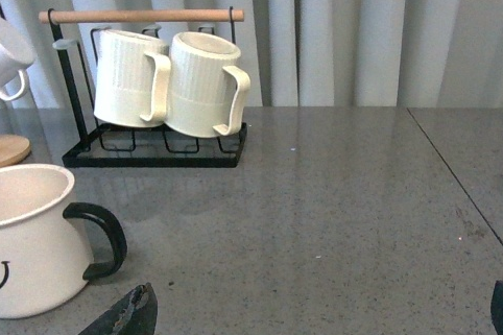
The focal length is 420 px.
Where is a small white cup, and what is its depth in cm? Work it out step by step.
Location: (135, 64)
Endpoints: (128, 125), (136, 34)
Span in the image = √((136 - 128)² + (125 - 34)²) = 91 px
Actual span ≈ 10.2 cm
Distance = focal length · actual span / span in the image = 420 · 10.2 / 91 = 47.1 cm
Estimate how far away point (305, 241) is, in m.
0.387
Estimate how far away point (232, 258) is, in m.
0.366
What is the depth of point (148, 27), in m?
0.532
